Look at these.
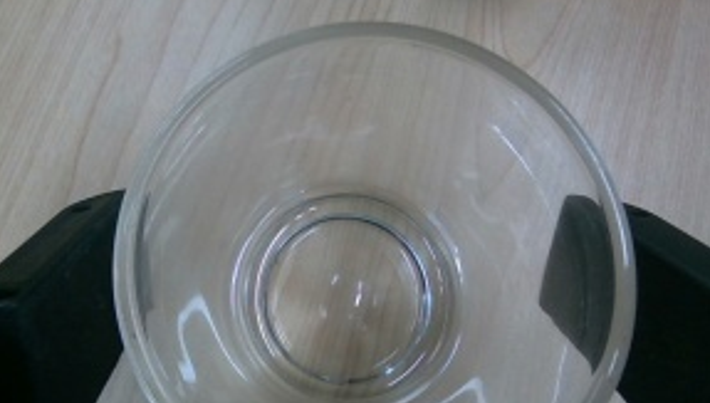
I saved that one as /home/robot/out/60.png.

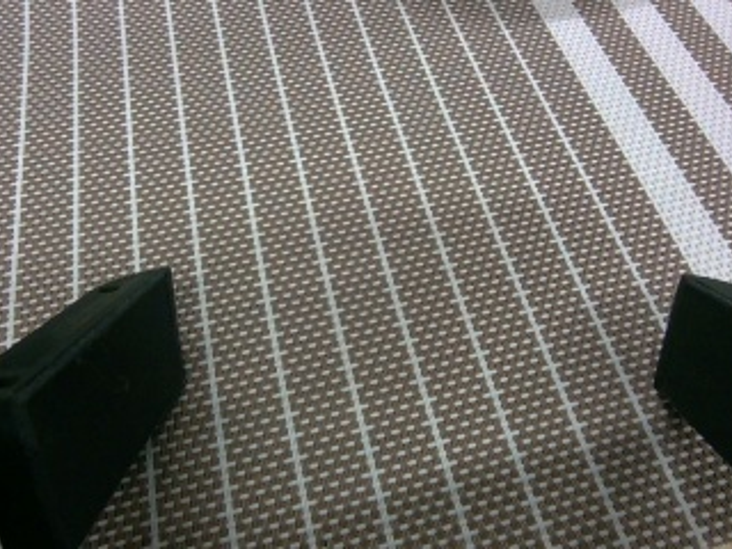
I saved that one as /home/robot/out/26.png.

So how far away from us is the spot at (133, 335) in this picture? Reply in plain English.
I'd say 7.3cm.
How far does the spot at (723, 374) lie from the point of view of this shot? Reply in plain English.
It's 7.1cm away.
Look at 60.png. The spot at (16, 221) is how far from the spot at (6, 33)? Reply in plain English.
The distance is about 6.7cm.
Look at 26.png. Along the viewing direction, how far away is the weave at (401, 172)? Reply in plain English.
The depth is 11.6cm.
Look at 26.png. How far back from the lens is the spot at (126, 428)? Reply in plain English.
Roughly 7.1cm.
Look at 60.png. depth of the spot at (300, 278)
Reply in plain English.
Approximately 15.8cm.
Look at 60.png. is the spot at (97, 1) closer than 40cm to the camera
yep
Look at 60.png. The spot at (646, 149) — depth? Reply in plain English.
About 17.6cm from the camera.
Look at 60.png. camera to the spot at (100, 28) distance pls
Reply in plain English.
About 17.5cm from the camera.
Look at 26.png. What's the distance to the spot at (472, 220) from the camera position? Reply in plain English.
About 11.0cm.
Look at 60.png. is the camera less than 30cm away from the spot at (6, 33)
yep
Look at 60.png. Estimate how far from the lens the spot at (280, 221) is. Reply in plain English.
15.9cm, roughly.
